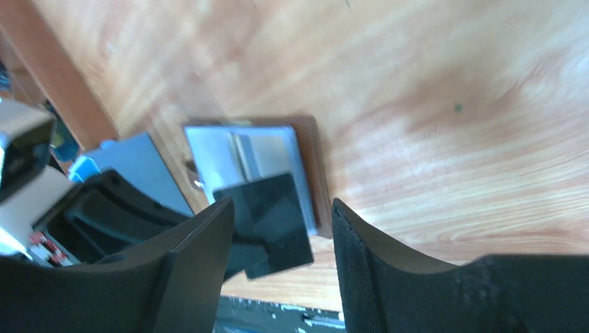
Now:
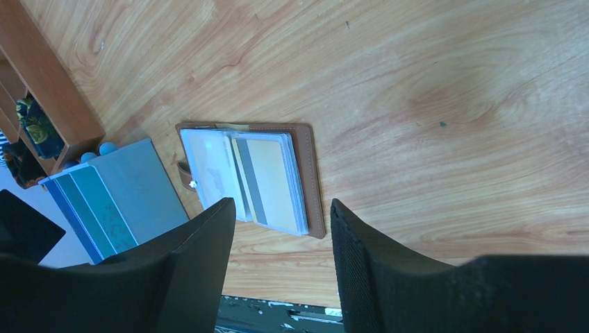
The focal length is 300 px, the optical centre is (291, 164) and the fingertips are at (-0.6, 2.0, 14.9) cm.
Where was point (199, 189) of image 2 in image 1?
[207, 189]
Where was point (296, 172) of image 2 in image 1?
[301, 168]
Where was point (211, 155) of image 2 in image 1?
[216, 153]
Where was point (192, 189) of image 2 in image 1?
[199, 189]
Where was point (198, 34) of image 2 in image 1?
[198, 28]
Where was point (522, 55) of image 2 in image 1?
[551, 19]
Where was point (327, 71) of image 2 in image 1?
[328, 57]
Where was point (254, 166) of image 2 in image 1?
[258, 164]
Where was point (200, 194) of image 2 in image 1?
[208, 194]
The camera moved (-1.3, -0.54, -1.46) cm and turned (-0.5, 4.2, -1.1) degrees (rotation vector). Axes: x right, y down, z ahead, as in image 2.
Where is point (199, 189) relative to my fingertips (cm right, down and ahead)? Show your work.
Same point in image 1: (207, 189)
Lens distortion: small
With the camera's turn undone = (207, 189) rotated by (0.5, -4.2, 1.1) degrees = (182, 185)
Parallax in x = 182 - 199 = -17 px
Pixels from centre = 182 - 291 = -109 px
Depth = (focal length * move right - pixels from centre * move ahead) / parallax = (300 * (-1.3) - (-109) * (-1.46)) / (-17) = (-390 - 159.14) / (-17) = -549.14 / (-17) = 32.3 cm
Right of the camera = (x - centre x) * depth / focal length = (199 - 291) * 32.3 / 300 = -9.9 cm
Down from the camera = (y - centre y) * depth / focal length = (189 - 164) * 32.3 / 300 = 2.7 cm
From the fingertips = (right, down, depth) - fingertips = (-9.9, 2.7, 32.3) - (-0.6, 2.0, 14.9) = (-9.3, 0.7, 17.4) cm
Between the fingers? no
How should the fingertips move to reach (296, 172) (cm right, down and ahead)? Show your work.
Same point in image 1: (301, 168)
Lens distortion: small
With the camera's turn undone = (301, 168) rotated by (0.5, -4.2, 1.1) degrees = (279, 165)
Parallax in x = 279 - 296 = -17 px
Pixels from centre = 279 - 291 = -12 px
Depth = (focal length * move right - pixels from centre * move ahead) / parallax = (300 * (-1.3) - (-12) * (-1.46)) / (-17) = (-390 - 17.52) / (-17) = -407.52 / (-17) = 24.0 cm
Right of the camera = (x - centre x) * depth / focal length = (296 - 291) * 24.0 / 300 = 0.4 cm
Down from the camera = (y - centre y) * depth / focal length = (172 - 164) * 24.0 / 300 = 0.6 cm
From the fingertips = (right, down, depth) - fingertips = (0.4, 0.6, 24.0) - (-0.6, 2.0, 14.9) = (1.0, -1.4, 9.1) cm
Between the fingers? no
